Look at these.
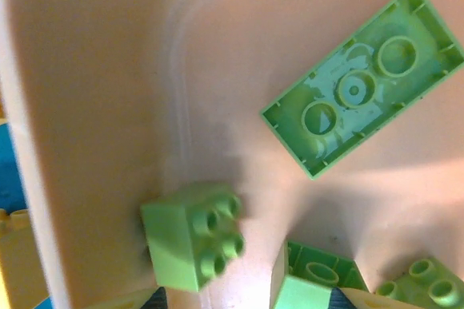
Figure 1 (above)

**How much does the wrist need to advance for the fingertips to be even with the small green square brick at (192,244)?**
1.7cm

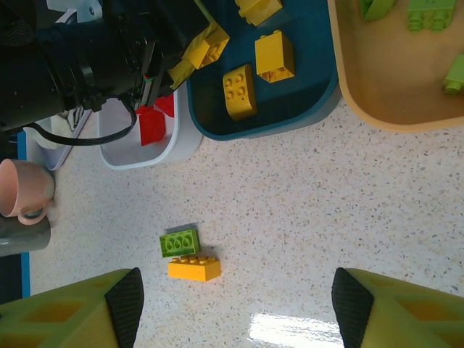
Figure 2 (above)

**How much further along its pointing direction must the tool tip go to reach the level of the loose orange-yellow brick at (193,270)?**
19.3cm

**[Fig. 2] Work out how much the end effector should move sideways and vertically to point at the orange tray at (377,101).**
right 13.4cm, up 1.8cm

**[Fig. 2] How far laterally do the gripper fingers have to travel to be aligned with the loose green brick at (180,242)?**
left 7.5cm

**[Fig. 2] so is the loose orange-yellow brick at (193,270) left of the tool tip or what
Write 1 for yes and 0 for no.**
1

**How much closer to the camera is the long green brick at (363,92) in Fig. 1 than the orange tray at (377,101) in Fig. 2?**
15.5cm

